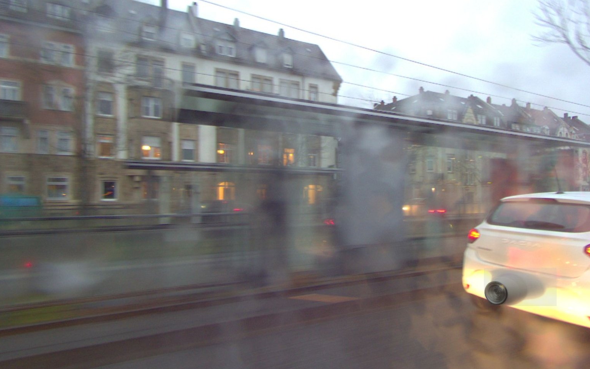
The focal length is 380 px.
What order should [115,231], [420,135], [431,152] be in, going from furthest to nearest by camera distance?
[115,231]
[431,152]
[420,135]

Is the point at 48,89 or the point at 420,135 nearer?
the point at 420,135

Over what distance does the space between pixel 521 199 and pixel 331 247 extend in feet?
9.04

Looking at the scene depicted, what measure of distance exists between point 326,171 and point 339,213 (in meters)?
0.63

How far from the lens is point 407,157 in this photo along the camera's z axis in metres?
6.00

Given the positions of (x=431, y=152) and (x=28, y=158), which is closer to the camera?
(x=431, y=152)

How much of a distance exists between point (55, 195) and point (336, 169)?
3276cm

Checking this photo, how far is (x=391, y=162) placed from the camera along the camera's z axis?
6.04 metres

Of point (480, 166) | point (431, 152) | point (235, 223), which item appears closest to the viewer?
point (235, 223)

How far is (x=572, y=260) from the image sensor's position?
3.03m

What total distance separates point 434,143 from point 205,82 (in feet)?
12.9

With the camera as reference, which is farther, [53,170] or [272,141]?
[53,170]

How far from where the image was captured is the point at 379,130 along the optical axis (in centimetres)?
592

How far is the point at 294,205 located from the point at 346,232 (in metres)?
0.89

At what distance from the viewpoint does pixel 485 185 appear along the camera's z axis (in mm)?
7926

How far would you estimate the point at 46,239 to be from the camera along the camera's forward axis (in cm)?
1166

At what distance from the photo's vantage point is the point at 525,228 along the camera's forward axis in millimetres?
3266

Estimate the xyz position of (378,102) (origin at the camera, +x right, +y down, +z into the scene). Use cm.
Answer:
(133, -126, 595)

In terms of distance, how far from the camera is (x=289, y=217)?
5511 millimetres

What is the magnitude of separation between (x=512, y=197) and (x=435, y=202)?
4284mm

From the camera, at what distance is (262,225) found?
221 inches

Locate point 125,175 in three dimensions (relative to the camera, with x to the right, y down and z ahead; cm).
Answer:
(-1487, -79, 3396)

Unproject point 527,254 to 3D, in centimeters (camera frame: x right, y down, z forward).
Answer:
(205, 59, 322)
